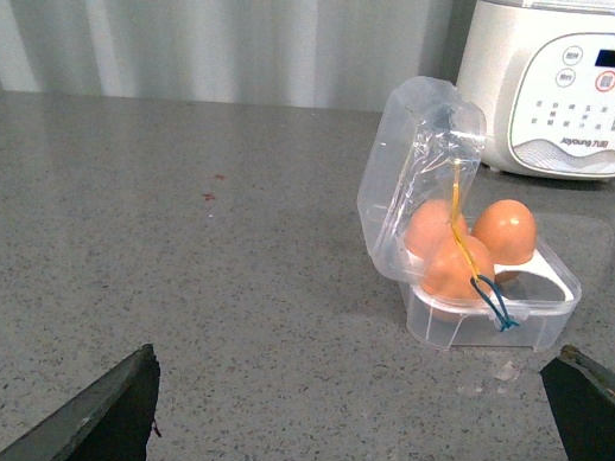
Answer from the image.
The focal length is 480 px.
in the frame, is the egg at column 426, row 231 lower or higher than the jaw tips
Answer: In the frame, the egg at column 426, row 231 appears higher than the jaw tips.
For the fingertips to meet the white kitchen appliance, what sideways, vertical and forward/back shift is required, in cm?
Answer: 23.3 centimetres to the right, 0.9 centimetres up and 37.9 centimetres forward.
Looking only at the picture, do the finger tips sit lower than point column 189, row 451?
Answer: Nope.
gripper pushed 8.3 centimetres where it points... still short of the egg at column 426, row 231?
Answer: Yep.
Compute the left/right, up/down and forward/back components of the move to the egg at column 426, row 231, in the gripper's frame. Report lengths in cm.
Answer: Move 5.0 centimetres to the right, 3.6 centimetres down and 13.7 centimetres forward.
